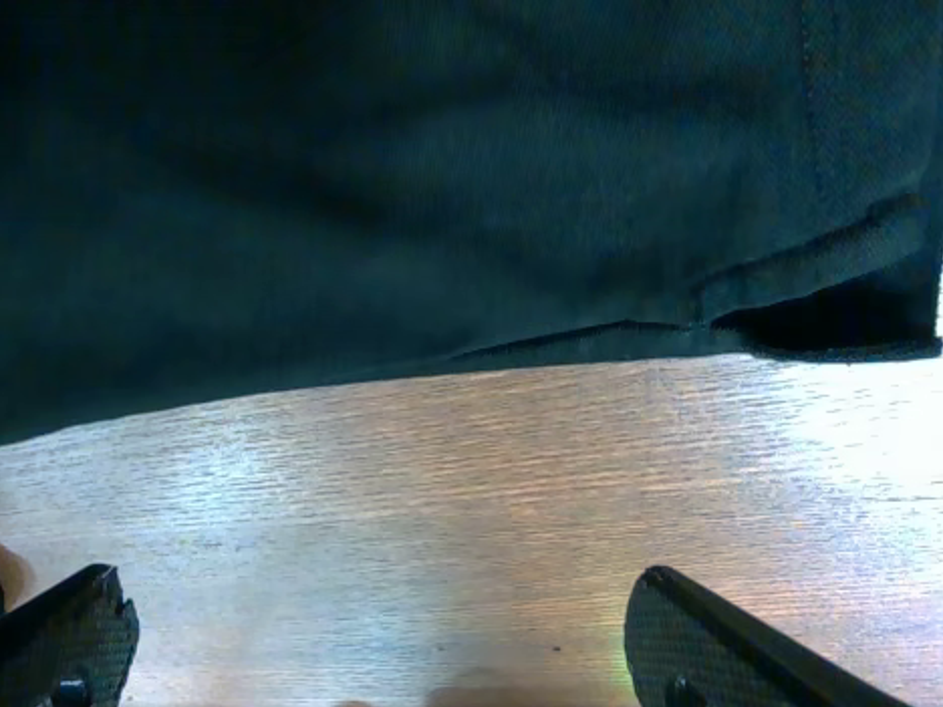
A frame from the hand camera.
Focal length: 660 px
In this image, the black cloth located at (107, 210) sits on the gripper's left.
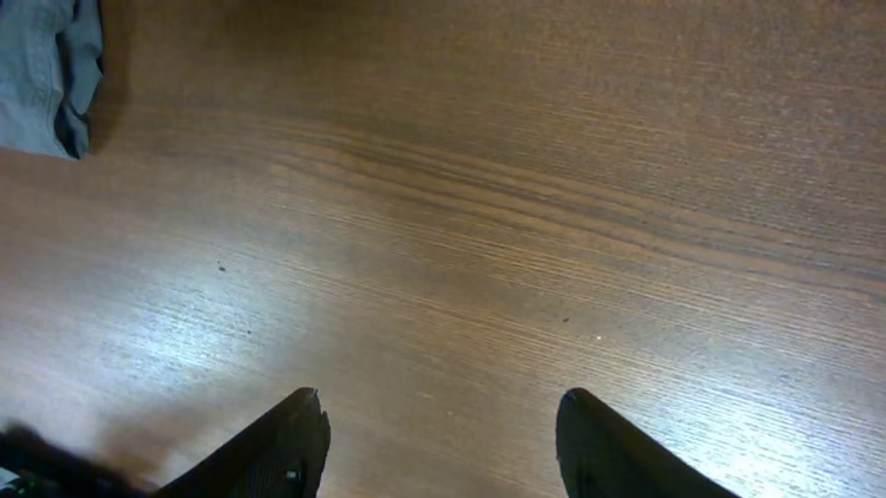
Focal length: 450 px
In this image, the grey garment located at (50, 28) sits on the gripper's left.
